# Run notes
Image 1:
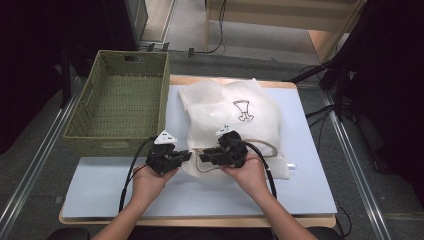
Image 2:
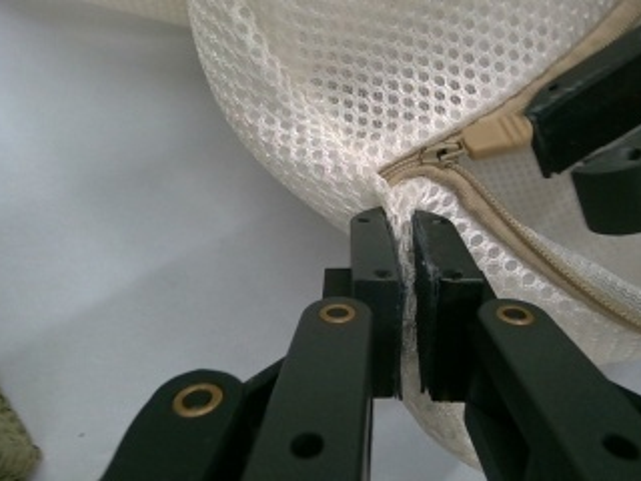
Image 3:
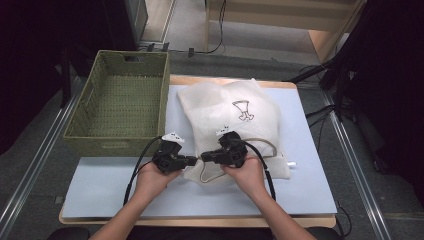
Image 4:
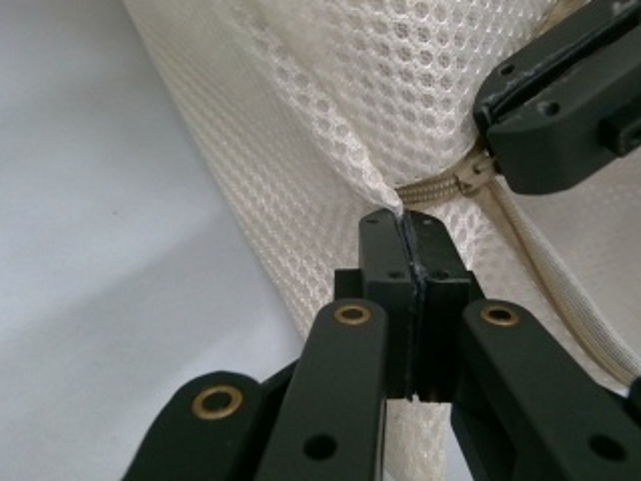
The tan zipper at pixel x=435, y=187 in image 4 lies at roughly 10 centimetres from the camera.
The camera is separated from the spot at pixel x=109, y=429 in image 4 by 12 centimetres.
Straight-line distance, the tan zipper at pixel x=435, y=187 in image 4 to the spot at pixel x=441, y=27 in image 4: 3 centimetres.
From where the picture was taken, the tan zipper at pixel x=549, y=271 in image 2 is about 10 centimetres away.
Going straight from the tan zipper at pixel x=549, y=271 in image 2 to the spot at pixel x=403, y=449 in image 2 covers 9 centimetres.
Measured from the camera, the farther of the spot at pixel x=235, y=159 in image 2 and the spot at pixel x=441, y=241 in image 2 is the spot at pixel x=235, y=159 in image 2.
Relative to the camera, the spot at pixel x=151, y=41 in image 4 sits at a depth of 16 centimetres.
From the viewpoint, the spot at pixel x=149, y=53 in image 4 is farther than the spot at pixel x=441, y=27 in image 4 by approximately 7 centimetres.
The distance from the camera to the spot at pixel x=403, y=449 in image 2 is 15 centimetres.
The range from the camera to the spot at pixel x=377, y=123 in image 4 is 10 centimetres.
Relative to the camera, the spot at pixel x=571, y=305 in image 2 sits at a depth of 10 centimetres.
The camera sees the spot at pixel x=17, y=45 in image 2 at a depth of 20 centimetres.
